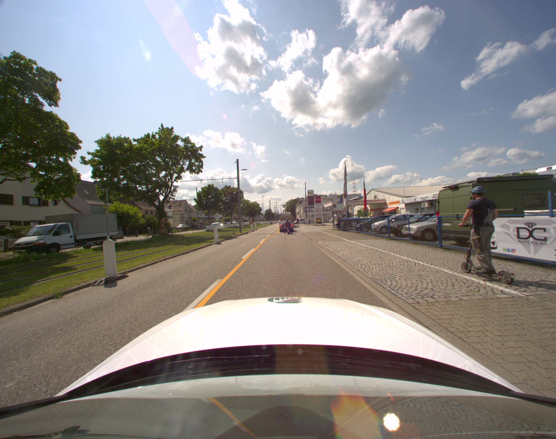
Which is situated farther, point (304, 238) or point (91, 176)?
point (91, 176)

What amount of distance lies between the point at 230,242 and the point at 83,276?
9.80 metres

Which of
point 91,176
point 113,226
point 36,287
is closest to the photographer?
point 36,287

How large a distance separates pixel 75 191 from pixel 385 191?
49.2m

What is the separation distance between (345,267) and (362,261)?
34.9 inches

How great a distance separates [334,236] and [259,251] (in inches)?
326

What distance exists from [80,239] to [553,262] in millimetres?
23558

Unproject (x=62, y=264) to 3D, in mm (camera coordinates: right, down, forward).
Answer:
(-10239, 2124, 9733)

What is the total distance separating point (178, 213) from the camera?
66523 millimetres

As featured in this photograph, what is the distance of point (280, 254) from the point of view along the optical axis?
911 cm

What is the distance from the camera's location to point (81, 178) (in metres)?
15.4

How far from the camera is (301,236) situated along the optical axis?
60.7 ft

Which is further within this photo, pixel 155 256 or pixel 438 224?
pixel 155 256

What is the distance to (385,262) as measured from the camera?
6556 millimetres

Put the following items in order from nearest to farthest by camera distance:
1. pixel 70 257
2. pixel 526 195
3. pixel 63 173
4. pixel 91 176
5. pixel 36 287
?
pixel 36 287
pixel 526 195
pixel 70 257
pixel 63 173
pixel 91 176

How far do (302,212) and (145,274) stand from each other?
215ft

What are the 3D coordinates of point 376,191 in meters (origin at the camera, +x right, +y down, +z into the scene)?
(23.17, -6.43, 50.68)

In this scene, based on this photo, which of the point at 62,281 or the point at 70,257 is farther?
the point at 70,257

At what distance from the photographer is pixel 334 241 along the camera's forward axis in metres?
13.3

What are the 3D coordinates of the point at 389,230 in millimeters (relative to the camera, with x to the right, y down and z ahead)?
(7420, 830, 14357)

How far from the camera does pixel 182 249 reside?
1292cm

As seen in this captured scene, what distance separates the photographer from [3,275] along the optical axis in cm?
773

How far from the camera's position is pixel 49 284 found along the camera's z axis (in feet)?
19.5
